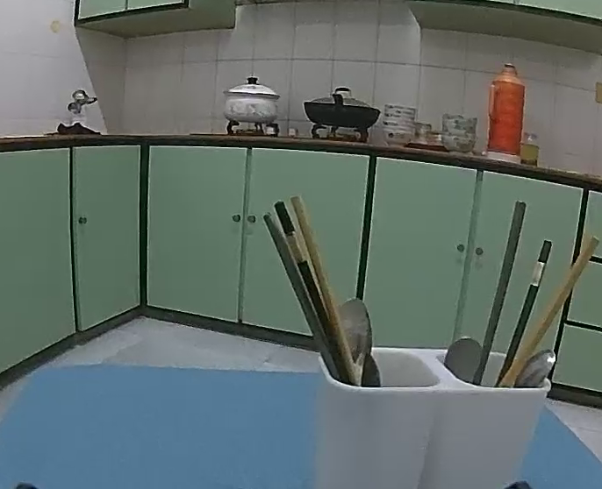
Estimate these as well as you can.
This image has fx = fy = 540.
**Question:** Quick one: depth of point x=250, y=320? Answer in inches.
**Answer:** 83.3 in

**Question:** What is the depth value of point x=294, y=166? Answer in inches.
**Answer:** 76.9 in

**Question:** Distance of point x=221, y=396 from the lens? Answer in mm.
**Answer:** 525 mm

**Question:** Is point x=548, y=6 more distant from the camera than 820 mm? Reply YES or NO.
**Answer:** YES

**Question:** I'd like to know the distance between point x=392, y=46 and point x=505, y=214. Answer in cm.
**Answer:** 100.6 cm

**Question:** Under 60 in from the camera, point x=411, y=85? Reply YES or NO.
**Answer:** NO

